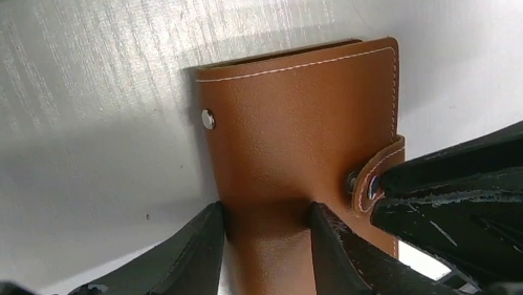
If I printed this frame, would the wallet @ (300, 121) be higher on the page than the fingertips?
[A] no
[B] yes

[B] yes

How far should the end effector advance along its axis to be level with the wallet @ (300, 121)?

0.5in

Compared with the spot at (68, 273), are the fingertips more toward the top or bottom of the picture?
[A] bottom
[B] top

[B] top

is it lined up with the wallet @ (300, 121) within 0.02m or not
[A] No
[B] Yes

[A] No

